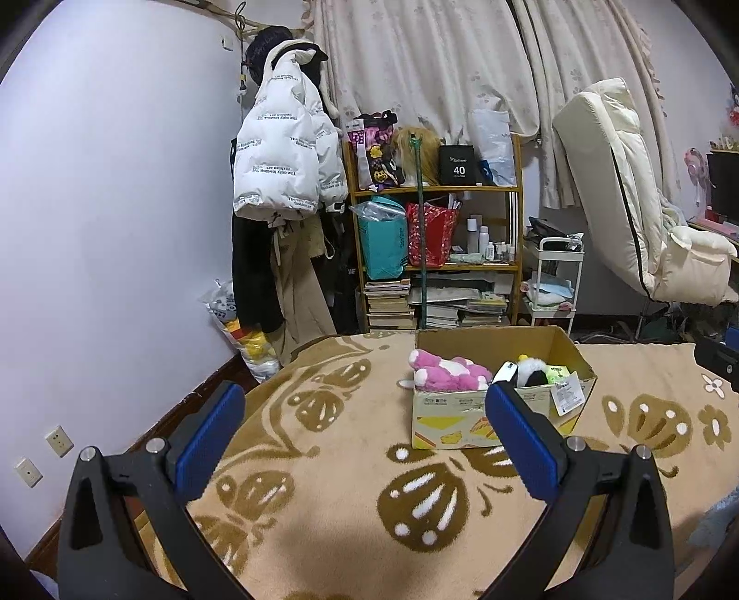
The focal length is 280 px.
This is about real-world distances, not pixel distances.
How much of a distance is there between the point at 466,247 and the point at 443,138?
499mm

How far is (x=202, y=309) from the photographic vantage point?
108.7 centimetres

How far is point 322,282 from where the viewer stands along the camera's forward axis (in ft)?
4.12

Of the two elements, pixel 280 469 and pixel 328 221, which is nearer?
pixel 280 469

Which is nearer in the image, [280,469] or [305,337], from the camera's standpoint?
[280,469]

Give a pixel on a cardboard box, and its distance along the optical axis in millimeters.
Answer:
(462, 418), 306 millimeters

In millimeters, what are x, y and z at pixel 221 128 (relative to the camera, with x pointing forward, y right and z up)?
(1057, -694, 830)

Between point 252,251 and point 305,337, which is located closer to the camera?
point 252,251

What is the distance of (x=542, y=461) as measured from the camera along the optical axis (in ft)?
0.20

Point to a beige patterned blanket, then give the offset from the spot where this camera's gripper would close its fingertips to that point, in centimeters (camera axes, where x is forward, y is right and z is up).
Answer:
[342, 485], offset (17.2, -2.8, -19.6)

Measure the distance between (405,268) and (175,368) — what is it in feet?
3.43

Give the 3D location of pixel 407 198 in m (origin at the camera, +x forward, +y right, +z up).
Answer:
(1.100, 0.169, 0.417)

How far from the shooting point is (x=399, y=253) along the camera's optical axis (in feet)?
3.68

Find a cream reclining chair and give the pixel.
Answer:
(647, 222)

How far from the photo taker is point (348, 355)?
2.034ft

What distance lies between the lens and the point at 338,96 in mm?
1093

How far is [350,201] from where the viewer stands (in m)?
1.10

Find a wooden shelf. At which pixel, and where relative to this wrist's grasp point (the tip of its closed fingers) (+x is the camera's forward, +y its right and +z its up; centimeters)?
[437, 189], offset (89.3, 27.8, 46.6)

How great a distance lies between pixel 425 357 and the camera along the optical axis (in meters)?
0.33

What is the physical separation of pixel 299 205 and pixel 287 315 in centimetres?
52.2

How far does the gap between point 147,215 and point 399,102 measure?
1.18 metres

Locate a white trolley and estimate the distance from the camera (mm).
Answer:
(554, 282), 1002 mm
